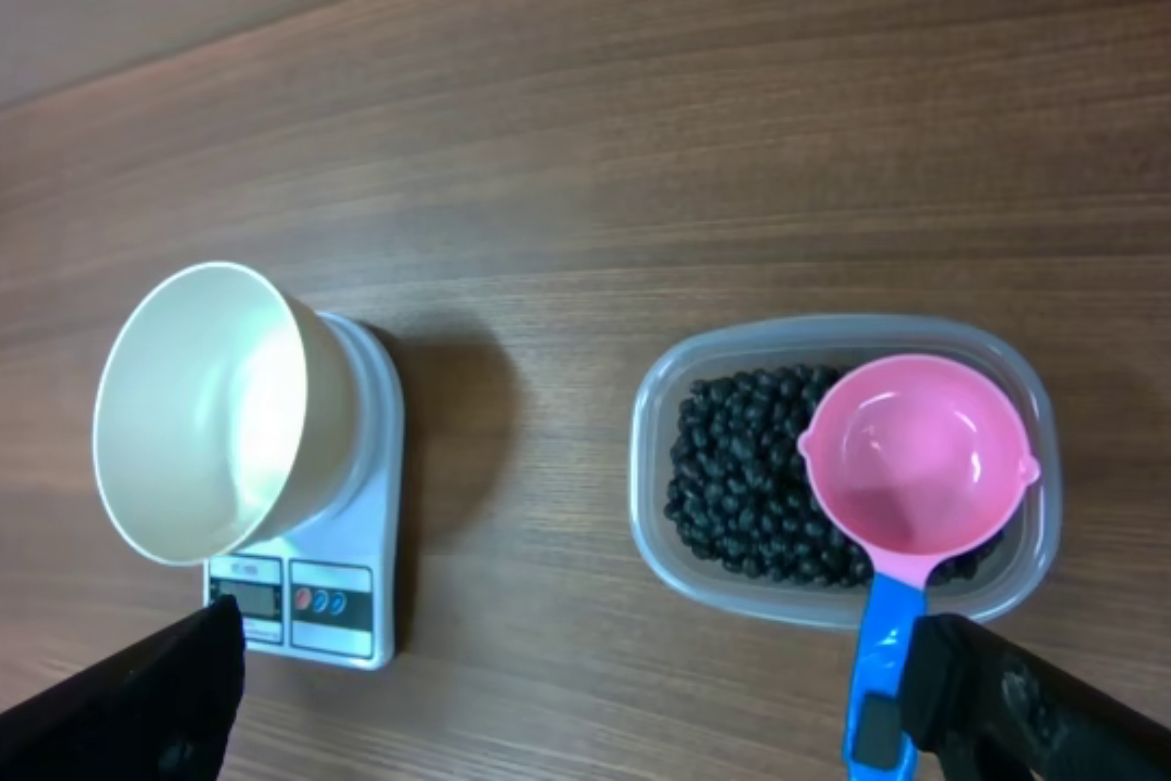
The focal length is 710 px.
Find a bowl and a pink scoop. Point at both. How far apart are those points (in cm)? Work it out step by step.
Bowl: at (840, 339), depth: about 28.3 cm
Pink scoop: at (911, 443), depth: about 26.6 cm
Gap across the image: about 4.6 cm
Depth gap = 28.3 - 26.6 = 1.7 cm
Total distance = sqrt(gap across the image^2 + depth gap^2) = sqrt(4.6^2 + 1.7^2) = 4.9 cm
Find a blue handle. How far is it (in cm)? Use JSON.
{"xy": [879, 649], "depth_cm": 25.1}
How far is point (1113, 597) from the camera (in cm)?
29.2
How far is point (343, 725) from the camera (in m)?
0.436
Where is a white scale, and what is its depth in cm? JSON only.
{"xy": [311, 578], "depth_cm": 43.5}
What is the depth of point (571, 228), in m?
0.422
